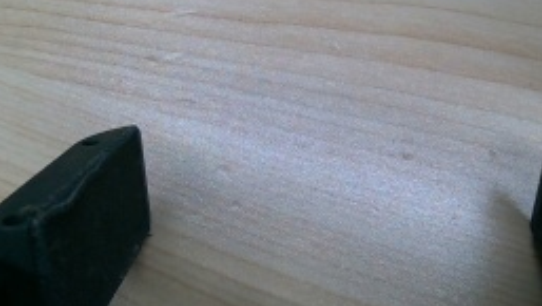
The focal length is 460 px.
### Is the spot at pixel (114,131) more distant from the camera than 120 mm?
nope

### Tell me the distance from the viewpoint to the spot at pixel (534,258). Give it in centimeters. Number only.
9.4

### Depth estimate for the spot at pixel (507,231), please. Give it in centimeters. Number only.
9.7

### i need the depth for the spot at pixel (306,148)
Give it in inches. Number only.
4.2

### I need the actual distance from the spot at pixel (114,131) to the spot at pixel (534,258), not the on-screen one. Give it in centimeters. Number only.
8.8

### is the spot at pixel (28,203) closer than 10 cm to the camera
yep

